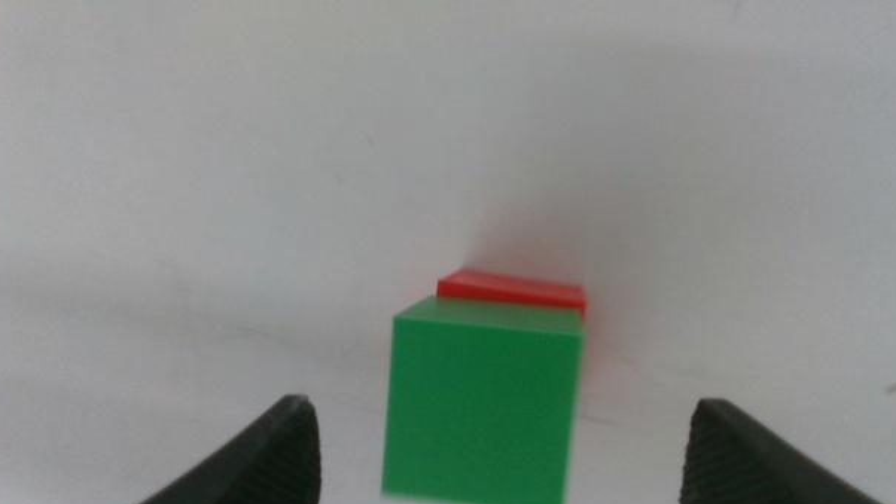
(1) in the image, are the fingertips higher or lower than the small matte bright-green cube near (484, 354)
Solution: lower
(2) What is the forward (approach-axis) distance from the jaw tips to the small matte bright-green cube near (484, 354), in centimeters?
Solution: 4.4 cm
